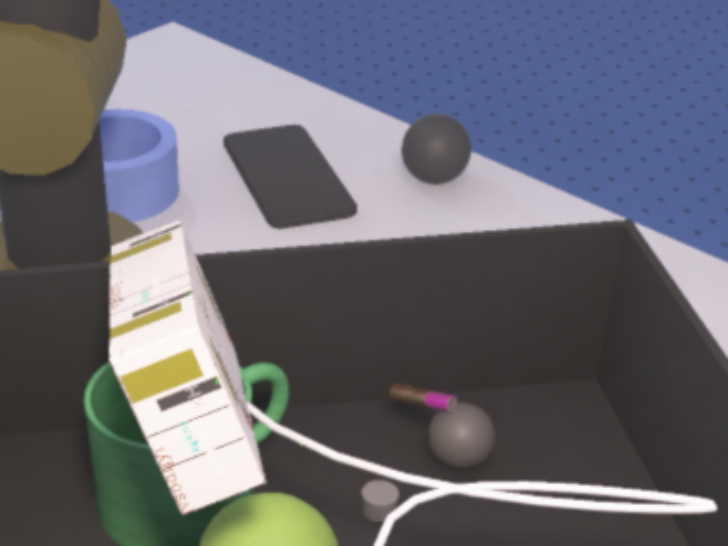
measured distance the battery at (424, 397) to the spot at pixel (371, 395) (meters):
0.067
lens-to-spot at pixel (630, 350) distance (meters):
0.793
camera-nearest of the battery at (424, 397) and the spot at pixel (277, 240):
battery at (424, 397)
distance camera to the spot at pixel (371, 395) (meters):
0.823
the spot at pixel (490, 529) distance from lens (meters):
0.733
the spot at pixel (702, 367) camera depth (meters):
0.698
